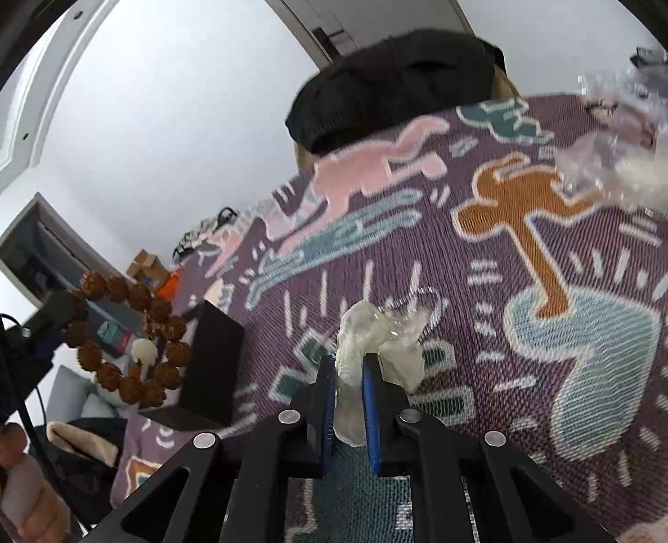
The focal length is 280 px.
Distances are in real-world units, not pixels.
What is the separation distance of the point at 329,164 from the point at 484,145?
0.21 meters

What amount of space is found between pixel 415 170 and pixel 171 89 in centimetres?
174.7

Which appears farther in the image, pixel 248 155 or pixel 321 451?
pixel 248 155

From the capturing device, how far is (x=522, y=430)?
0.10m

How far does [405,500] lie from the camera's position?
10.8 centimetres

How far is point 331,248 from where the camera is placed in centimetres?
29.6

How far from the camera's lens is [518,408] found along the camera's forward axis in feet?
0.36

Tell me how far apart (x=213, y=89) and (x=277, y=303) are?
1.61 m

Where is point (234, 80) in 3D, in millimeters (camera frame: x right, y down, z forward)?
(-577, -1102, 1235)

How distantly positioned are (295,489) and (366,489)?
53 millimetres

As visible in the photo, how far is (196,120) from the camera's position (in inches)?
54.64

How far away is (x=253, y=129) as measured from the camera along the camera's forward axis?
1465 millimetres

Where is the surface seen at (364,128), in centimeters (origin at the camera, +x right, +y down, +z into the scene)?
(5.8, -29.2, 51.1)

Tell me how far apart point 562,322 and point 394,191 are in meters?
0.23

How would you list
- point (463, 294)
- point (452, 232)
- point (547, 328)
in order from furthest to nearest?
1. point (452, 232)
2. point (463, 294)
3. point (547, 328)

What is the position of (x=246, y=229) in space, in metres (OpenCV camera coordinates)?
(-0.151, -0.074, 0.461)

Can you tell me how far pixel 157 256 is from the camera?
218.3cm

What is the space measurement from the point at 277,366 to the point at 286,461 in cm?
17.4

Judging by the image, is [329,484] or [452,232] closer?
[329,484]

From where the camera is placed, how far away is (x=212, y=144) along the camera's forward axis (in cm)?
151.0

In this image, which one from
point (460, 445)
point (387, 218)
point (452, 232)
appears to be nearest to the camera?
point (460, 445)

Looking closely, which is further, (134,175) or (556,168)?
(134,175)

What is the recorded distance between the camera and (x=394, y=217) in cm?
27.0
